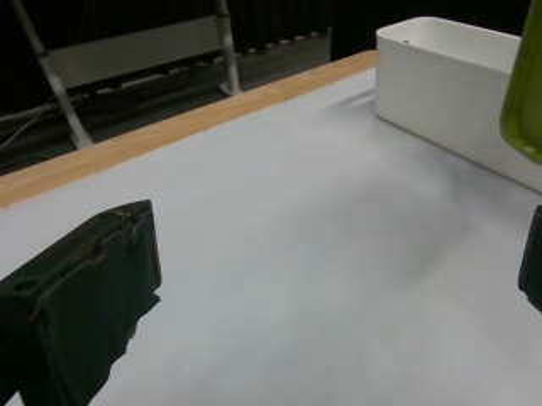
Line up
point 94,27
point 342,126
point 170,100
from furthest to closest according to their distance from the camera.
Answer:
point 170,100 → point 94,27 → point 342,126

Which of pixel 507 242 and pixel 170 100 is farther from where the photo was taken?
pixel 170 100

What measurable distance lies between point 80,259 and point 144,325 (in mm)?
196

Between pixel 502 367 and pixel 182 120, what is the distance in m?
0.440

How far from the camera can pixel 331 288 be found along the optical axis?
0.830 feet

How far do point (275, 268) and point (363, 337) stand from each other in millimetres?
81

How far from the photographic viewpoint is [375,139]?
0.391 metres

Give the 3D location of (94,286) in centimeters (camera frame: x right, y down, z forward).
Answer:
(-3.2, 1.5, 6.9)

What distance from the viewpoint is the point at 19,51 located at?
176.9 centimetres

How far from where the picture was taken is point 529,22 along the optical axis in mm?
198

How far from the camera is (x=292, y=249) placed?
0.283 m

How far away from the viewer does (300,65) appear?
2.280 metres

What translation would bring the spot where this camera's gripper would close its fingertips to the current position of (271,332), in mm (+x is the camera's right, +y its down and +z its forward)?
(-19, 74, 120)

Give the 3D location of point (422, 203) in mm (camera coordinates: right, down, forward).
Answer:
(132, 1, 309)

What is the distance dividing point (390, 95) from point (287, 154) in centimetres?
13.1

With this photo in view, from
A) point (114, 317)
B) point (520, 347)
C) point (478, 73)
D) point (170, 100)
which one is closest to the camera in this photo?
point (114, 317)

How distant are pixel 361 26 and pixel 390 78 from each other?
1180mm

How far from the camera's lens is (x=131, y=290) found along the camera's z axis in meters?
0.080

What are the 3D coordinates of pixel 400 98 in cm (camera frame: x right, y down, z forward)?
(13.8, -11.1, 38.1)

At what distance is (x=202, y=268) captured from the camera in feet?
0.909

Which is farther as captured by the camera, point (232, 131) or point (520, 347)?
point (232, 131)

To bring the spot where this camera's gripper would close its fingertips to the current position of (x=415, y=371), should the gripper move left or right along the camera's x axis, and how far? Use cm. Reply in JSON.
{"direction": "right", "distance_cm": 6.3}

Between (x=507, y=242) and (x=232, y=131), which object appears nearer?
(x=507, y=242)

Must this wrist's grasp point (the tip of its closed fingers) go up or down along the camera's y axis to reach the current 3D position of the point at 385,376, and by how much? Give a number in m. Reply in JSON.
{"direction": "down", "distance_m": 0.092}

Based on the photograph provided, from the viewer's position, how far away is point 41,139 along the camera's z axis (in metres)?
1.756

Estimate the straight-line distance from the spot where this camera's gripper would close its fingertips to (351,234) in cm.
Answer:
18.4

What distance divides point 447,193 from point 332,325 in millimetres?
169
